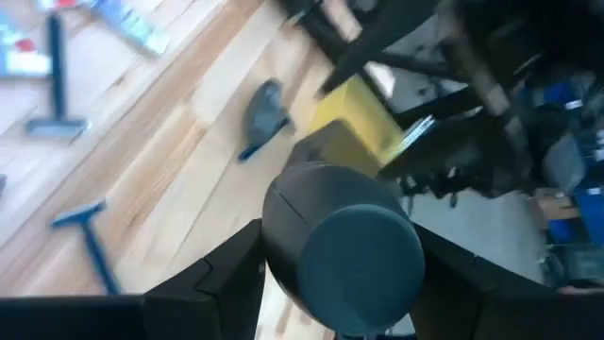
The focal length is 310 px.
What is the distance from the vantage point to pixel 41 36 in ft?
0.901

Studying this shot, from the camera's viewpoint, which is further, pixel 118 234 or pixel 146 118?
pixel 146 118

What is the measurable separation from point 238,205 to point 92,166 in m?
0.162

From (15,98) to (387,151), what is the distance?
0.549 metres

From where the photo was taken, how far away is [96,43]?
30.6cm

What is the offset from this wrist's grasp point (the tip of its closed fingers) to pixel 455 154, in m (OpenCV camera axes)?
(0.079, -0.030, 0.070)

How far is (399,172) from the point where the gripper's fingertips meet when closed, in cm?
9.6

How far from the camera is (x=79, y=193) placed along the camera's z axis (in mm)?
271

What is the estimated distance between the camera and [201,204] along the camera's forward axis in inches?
13.87

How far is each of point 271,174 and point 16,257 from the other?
0.904ft

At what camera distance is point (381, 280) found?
7.2 cm

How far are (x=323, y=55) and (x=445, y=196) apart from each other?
0.501 metres

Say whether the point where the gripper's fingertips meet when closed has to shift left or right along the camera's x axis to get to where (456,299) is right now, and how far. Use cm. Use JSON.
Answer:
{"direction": "right", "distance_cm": 2.4}

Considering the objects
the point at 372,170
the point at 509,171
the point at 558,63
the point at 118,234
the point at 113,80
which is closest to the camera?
the point at 558,63

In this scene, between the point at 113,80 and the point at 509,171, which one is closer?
the point at 509,171

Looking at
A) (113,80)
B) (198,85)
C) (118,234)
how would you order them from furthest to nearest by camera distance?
1. (198,85)
2. (113,80)
3. (118,234)

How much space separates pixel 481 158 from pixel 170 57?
34.6 cm

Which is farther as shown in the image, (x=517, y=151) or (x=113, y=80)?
(x=113, y=80)

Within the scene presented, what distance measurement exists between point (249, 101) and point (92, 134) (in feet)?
0.668

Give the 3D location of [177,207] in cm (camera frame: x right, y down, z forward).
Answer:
(-13.7, 3.7, 33.2)

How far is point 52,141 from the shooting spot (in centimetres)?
26.4

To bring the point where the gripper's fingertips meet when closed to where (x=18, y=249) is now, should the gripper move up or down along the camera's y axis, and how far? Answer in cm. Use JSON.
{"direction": "down", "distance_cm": 4.1}

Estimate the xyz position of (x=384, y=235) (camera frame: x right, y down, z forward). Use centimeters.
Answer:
(1.9, 1.5, 7.2)

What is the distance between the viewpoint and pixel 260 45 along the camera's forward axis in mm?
472

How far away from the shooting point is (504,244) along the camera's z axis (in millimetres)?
3824

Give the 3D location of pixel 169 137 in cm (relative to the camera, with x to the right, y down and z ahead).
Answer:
(-15.0, -4.0, 34.1)

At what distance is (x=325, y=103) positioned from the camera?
528 mm
